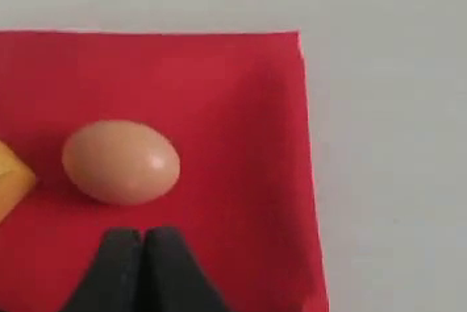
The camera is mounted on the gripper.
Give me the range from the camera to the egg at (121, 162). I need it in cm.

30.7

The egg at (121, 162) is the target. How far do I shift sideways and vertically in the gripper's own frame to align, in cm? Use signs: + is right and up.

[-0.7, -6.3]

